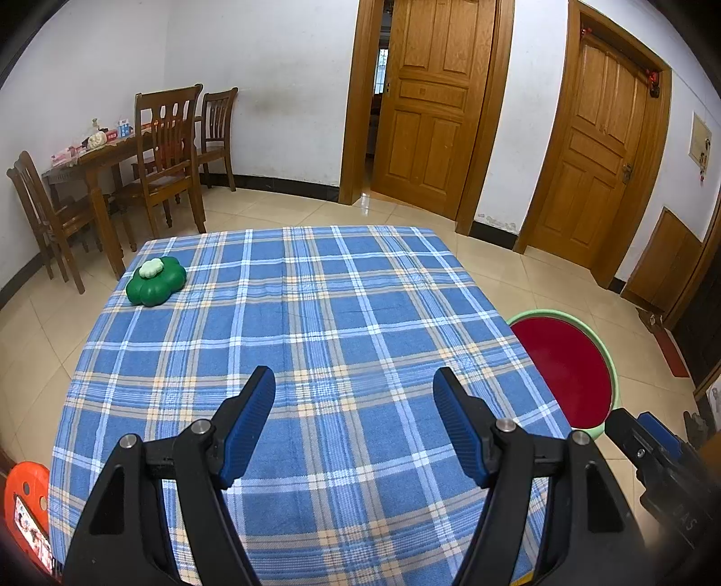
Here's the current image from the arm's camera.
1. How far back from the lens is the point at <238, 277>? Use mm. Reply in plain English.
The point at <238, 277> appears at a camera distance of 356 millimetres.
2. Looking at this photo, what's the depth of the point at <376, 359>? Use mm. Reply in plain English.
The range from the camera to the point at <376, 359> is 276 millimetres.
3. Determine the distance from the point at <481, 433> to the point at <238, 277>. Use mm. Reply in plain English.
The direct distance between the point at <481, 433> and the point at <238, 277> works out to 355 millimetres.
4. how far away is the point at <481, 433> from the camera in this shot
Use mm. Reply in plain English.
The point at <481, 433> lies at roughly 71 millimetres from the camera.
5. Quick one: depth of the point at <307, 128>? Use mm. Reply in plain English.
The distance between the lens and the point at <307, 128> is 1706 millimetres.
